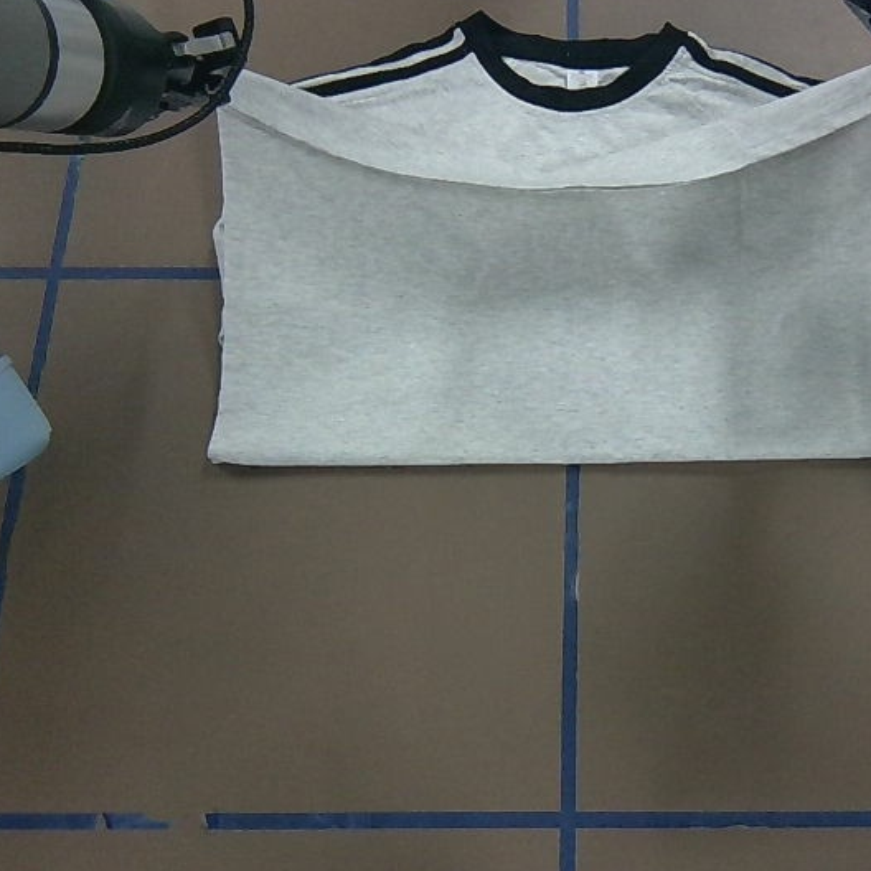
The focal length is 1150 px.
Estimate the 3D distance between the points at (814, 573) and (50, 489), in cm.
55.0
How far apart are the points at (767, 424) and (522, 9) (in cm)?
42.5
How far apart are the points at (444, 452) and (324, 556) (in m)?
0.112
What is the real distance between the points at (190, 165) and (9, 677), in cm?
41.3
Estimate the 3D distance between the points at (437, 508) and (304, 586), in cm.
10.7
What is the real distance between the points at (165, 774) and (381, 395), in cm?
29.7
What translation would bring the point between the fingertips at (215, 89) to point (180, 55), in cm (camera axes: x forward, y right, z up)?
-11.4, 1.8, -1.2
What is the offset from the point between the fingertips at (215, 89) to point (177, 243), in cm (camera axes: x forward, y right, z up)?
12.7, -7.2, -8.4
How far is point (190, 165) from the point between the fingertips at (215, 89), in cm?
17.5
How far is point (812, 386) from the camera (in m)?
0.861
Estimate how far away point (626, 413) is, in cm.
85.7
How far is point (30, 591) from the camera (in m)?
0.809
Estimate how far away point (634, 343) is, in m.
0.875
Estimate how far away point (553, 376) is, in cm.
86.1
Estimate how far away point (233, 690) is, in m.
0.788
